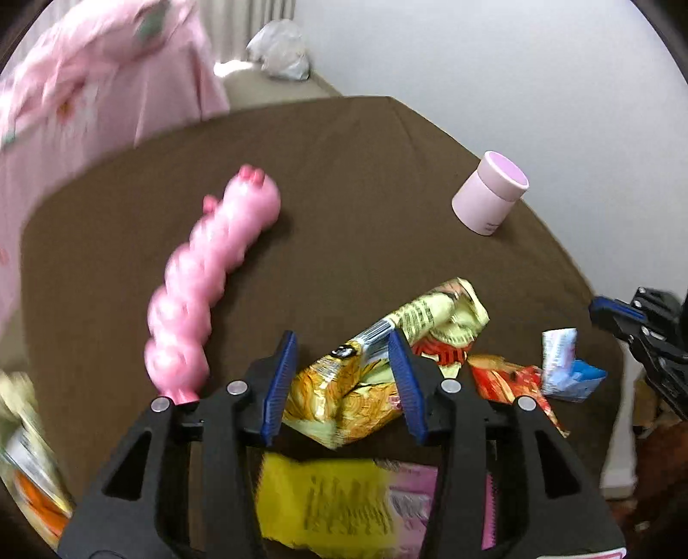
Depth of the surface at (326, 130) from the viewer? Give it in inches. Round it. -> ~10 inches
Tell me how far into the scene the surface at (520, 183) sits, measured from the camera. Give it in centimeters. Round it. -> ~18 centimeters
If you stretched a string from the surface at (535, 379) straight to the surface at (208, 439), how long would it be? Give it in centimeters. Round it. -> ~19 centimeters
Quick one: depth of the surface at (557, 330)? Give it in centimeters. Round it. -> ~17 centimeters
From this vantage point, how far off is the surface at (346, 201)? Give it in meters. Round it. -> ~0.20 meters
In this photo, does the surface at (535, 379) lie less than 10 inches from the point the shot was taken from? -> yep
